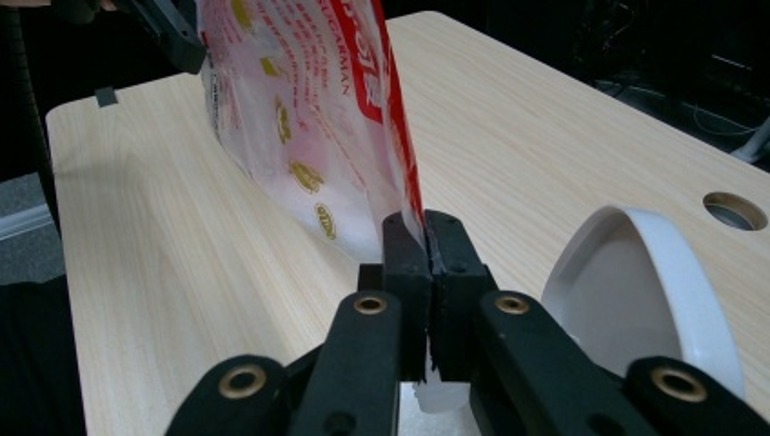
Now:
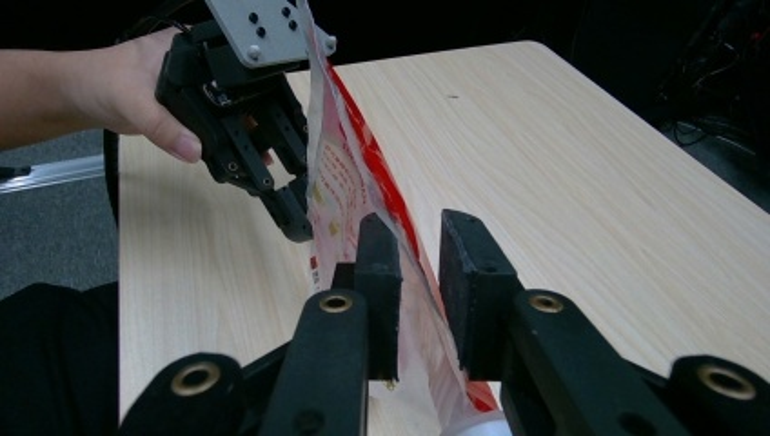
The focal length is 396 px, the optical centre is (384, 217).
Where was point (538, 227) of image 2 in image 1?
[439, 146]
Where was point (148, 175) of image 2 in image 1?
[81, 164]
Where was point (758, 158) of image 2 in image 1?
[670, 100]
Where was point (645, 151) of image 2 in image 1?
[530, 78]
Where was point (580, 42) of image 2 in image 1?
[493, 22]
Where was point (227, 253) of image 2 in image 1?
[163, 209]
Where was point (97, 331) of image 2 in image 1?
[53, 310]
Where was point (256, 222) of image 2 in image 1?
[188, 182]
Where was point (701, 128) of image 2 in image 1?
[618, 82]
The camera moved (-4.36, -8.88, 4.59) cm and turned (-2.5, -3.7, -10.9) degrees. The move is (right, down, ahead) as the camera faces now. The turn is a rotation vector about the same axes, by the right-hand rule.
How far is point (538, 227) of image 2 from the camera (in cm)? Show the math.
Same point in image 1: (439, 146)
Lens distortion: small
Without the rotation = (439, 146) rotated by (2.5, 3.7, 10.9) degrees = (480, 142)
Disparity in y = 142 - 227 = -85 px
Pixels from centre = 142 - 217 = -75 px
Depth = (focal length * move down - pixels from centre * move ahead) / disparity = (396 * (-8.88) - (-75) * 4.59) / (-85) = (-3516.48 - (-344.25)) / (-85) = -3172.23 / (-85) = 37.3 cm
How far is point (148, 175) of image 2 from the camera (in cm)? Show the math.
Same point in image 1: (81, 164)
Lens distortion: small
Without the rotation = (81, 164) rotated by (2.5, 3.7, 10.9) degrees = (133, 97)
Disparity in y = 97 - 175 = -78 px
Pixels from centre = 97 - 217 = -120 px
Depth = (focal length * move down - pixels from centre * move ahead) / disparity = (396 * (-8.88) - (-120) * 4.59) / (-78) = (-3516.48 - (-550.8)) / (-78) = -2965.68 / (-78) = 38.0 cm
